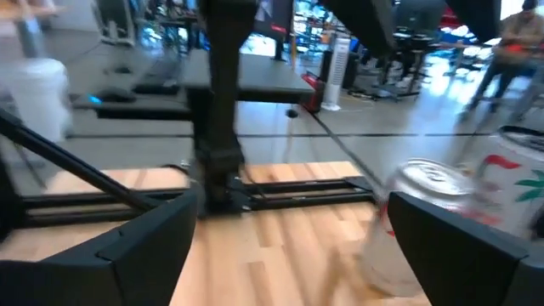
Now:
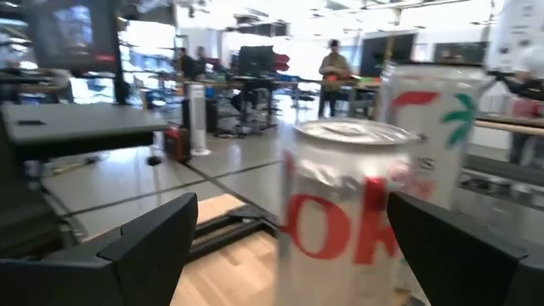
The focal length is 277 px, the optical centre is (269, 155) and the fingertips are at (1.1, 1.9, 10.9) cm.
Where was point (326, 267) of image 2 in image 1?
[394, 245]
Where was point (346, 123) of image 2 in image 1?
[436, 170]
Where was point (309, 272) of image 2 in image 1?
[385, 243]
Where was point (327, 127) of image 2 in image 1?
[422, 170]
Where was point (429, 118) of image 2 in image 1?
[508, 178]
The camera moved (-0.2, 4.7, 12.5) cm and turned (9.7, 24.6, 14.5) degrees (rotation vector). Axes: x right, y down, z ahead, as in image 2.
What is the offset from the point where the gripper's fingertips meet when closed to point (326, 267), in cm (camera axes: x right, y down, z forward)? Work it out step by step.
In image 1: (394, 245)
Lens distortion: small
Without the rotation = (394, 245) rotated by (-9.7, -24.6, -14.5) degrees = (295, 268)
Disparity in x = 295 - 326 = -31 px
Pixels from centre = 295 - 269 = 26 px
Depth = (focal length · move right - pixels from centre · move ahead) / disparity = (277 · (-0.2) - 26 · 12.5) / (-31) = (-55.4 - 325) / (-31) = -380.4 / (-31) = 12.3 cm
Right of the camera = (x - centre x) · depth / focal length = (326 - 269) · 12.3 / 277 = 2.5 cm
Down from the camera = (y - centre y) · depth / focal length = (267 - 155) · 12.3 / 277 = 5.0 cm
From the fingertips = (right, down, depth) - fingertips = (2.5, 5.0, 12.3) - (1.1, 1.9, 10.9) = (1.4, 3.1, 1.4) cm
Between the fingers? no
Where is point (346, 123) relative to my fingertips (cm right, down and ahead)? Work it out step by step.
In image 1: (436, 170)
Lens distortion: small
Without the rotation = (436, 170) rotated by (-9.7, -24.6, -14.5) degrees = (307, 189)
Disparity in y = 189 - 123 = 66 px
Pixels from centre = 189 - 155 = 34 px
Depth = (focal length · move down - pixels from centre · move ahead) / disparity = (277 · 4.7 - 34 · 12.5) / 66 = (1301.9 - 425) / 66 = 876.9 / 66 = 13.3 cm
Right of the camera = (x - centre x) · depth / focal length = (346 - 269) · 13.3 / 277 = 3.7 cm
Down from the camera = (y - centre y) · depth / focal length = (123 - 155) · 13.3 / 277 = -1.5 cm
From the fingertips = (right, down, depth) - fingertips = (3.7, -1.5, 13.3) - (1.1, 1.9, 10.9) = (2.6, -3.4, 2.4) cm
Between the fingers? no
